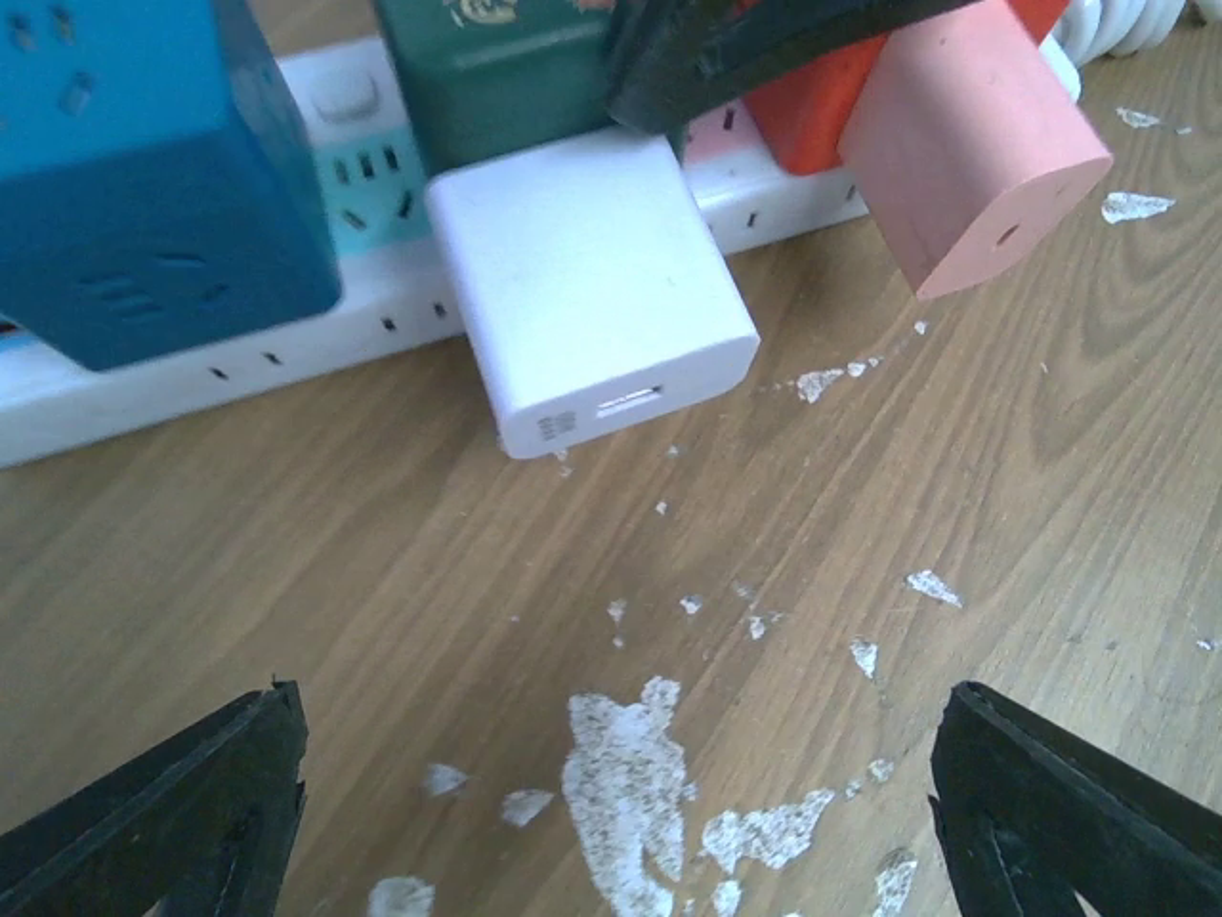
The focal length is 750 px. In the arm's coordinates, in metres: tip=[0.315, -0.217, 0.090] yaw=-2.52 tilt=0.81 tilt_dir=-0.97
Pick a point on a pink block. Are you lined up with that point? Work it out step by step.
Pink block: at (974, 163)
Where the gripper would land, going straight down: (610, 741)
Gap right in the picture ≈ 0.068 m
Gap up in the picture ≈ 0.099 m
Picture right, in the arm's axes = (cos(yaw), sin(yaw)) = (cos(-2.52), sin(-2.52)) = (-0.813, -0.582)
Picture up, in the arm's axes = (-sin(yaw), cos(yaw)) = (0.582, -0.813)
Move = gap right × picture right + gap up × picture up = 0.068 × (-0.813, -0.582) + 0.099 × (0.582, -0.813) = (0.002, -0.120) m
Goal = tip + move = (0.315, -0.217) + (0.002, -0.120) = (0.317, -0.337) m
Length of the move = √(0.002² + (-0.120)²) = 0.120 m
Lined up (within 0.02 m)? 0.120 ≥ 0.02, so no
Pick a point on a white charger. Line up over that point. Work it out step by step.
White charger: at (592, 287)
Where the gripper would land, going straight down: (610, 741)
Gap right in the picture ≈ -0.003 m
Gap up in the picture ≈ 0.075 m
Picture right, in the arm's axes = (cos(yaw), sin(yaw)) = (cos(-2.52), sin(-2.52)) = (-0.813, -0.582)
Picture up, in the arm's axes = (-sin(yaw), cos(yaw)) = (0.582, -0.813)
Move = gap right × picture right + gap up × picture up = -0.003 × (-0.813, -0.582) + 0.075 × (0.582, -0.813) = (0.046, -0.059) m
Goal = tip + move = (0.315, -0.217) + (0.046, -0.059) = (0.361, -0.276) m
Length of the move = √(0.046² + (-0.059)²) = 0.075 m
Lined up before moving (within 0.02 m)? 0.075 ≥ 0.02, so no
